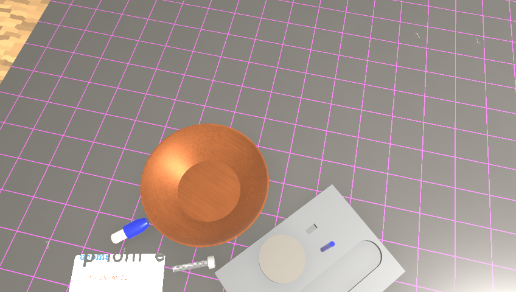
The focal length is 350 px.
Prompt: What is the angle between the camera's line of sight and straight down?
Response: 23 degrees

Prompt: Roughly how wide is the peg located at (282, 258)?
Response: 4 centimetres

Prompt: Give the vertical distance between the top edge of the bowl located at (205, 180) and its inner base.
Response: 3 centimetres

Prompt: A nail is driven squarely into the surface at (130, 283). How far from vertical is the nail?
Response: 0 degrees

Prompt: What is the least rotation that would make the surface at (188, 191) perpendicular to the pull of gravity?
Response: 0 degrees

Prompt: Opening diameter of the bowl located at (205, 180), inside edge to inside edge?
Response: 12 centimetres

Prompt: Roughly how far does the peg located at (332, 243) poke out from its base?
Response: 4 centimetres

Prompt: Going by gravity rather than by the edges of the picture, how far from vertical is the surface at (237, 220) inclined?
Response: 42 degrees

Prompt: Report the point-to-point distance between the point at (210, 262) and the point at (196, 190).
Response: 7 centimetres

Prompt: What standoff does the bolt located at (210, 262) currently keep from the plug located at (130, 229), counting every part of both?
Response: 4 centimetres

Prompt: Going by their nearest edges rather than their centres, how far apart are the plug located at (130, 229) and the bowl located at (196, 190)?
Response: 2 centimetres

